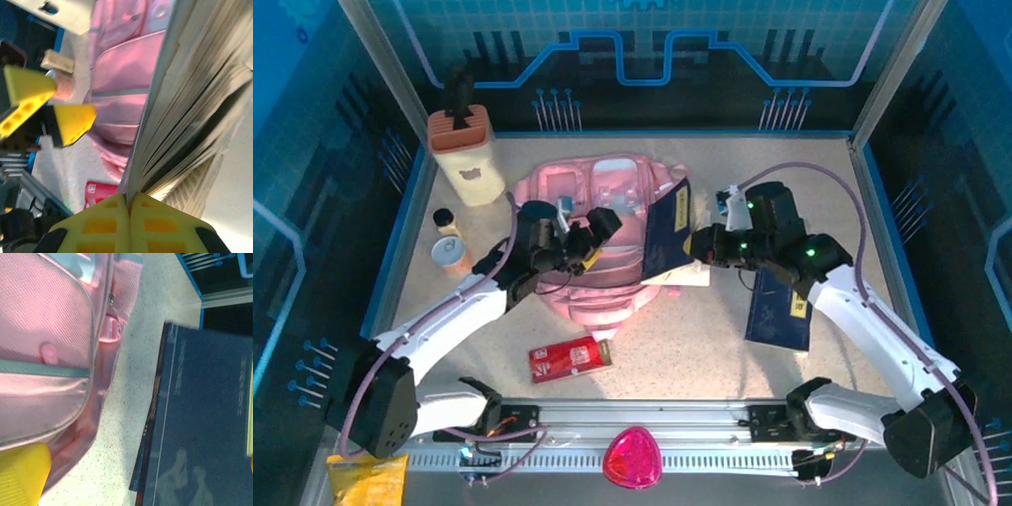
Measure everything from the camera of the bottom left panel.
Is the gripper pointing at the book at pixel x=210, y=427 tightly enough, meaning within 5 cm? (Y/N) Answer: N
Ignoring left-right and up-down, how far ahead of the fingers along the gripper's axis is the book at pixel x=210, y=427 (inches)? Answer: Around 2.8 in to go.
